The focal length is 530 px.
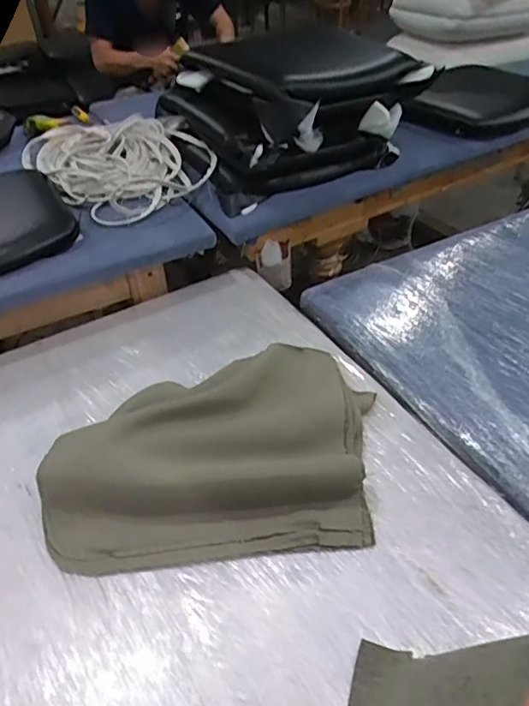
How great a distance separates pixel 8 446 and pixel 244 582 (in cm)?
47.8

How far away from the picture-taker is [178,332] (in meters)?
1.105

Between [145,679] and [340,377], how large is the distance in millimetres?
562

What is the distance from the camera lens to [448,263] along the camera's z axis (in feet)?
4.034

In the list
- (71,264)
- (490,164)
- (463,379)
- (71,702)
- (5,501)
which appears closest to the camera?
(71,702)

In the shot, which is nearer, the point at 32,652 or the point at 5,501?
the point at 32,652

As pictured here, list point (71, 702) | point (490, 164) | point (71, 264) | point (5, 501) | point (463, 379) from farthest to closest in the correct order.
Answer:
1. point (490, 164)
2. point (71, 264)
3. point (463, 379)
4. point (5, 501)
5. point (71, 702)

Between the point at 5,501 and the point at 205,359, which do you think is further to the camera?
the point at 205,359

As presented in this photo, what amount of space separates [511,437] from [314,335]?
0.415 m

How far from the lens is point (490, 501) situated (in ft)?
2.607

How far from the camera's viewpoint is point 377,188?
1.401 m

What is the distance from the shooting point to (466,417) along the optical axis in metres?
0.904

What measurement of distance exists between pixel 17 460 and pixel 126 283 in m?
0.458

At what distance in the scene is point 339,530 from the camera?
747 mm

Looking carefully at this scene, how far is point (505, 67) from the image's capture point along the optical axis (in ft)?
5.667

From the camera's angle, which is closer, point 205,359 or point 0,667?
point 0,667

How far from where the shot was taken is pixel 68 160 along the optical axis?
4.253 feet

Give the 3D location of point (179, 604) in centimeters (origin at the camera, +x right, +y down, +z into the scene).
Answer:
(-11.3, 33.4, 70.4)

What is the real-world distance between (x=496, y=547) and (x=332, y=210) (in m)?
0.895

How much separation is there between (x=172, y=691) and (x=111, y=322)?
28.27 inches

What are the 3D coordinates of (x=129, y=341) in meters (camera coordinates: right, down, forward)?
(-0.279, -0.024, 1.095)

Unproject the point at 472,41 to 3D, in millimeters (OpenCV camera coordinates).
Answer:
(683, -1020, 1735)

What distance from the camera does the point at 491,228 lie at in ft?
4.394
